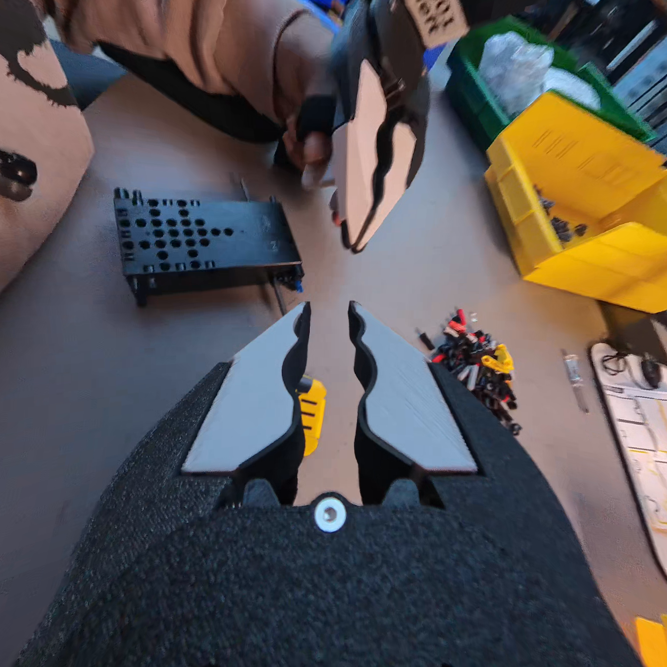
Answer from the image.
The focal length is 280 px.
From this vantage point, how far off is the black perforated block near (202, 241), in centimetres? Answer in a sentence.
The black perforated block near (202, 241) has a depth from the camera of 17.7 centimetres.
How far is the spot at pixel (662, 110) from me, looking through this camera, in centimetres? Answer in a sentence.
From the viewpoint of this photo, the spot at pixel (662, 110) is 362.7 centimetres away.
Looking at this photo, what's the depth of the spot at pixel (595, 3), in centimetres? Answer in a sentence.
From where the picture was taken, the spot at pixel (595, 3) is about 246.0 centimetres away.
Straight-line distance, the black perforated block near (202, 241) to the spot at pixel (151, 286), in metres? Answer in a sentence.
The vector from the black perforated block near (202, 241) to the spot at pixel (151, 286) has a length of 0.041 metres.
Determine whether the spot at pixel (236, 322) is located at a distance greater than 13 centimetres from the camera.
Yes.
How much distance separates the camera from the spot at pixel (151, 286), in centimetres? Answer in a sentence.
The spot at pixel (151, 286) appears at a camera distance of 16.0 centimetres.
